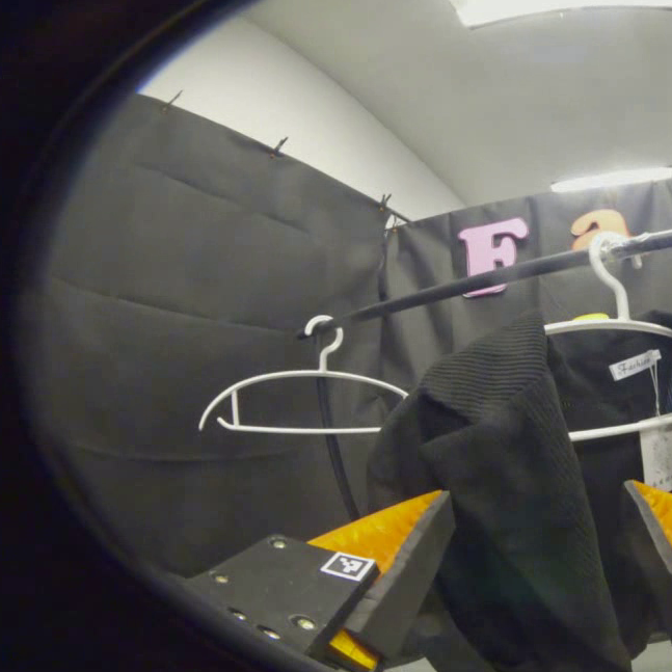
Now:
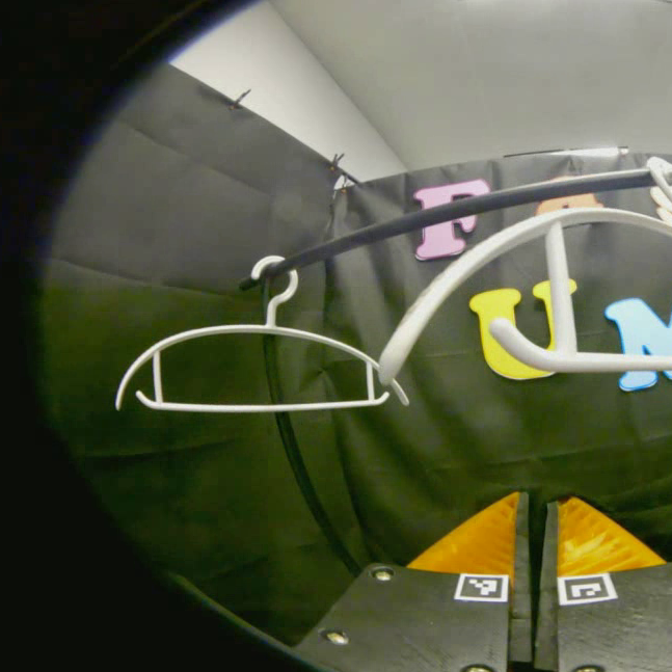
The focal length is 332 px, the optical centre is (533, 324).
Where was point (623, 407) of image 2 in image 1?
hidden
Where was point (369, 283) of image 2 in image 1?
[420, 320]
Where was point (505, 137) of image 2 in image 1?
[550, 165]
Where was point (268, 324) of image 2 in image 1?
[320, 369]
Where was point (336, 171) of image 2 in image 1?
[385, 212]
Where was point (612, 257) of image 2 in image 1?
[645, 289]
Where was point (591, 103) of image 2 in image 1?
[628, 126]
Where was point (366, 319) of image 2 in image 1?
[418, 351]
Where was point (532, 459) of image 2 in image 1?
hidden
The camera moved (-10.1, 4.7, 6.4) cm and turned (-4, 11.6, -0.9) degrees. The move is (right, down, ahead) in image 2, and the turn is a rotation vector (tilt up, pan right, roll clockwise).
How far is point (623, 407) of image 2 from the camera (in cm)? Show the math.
Match in image 1: hidden, so can't triangulate
Depth by eye ≈ 94.8 cm
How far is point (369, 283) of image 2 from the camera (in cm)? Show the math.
Match in image 1: (420, 320)
Lens distortion: too large to triangulate
Depth by eye ≈ 106.0 cm
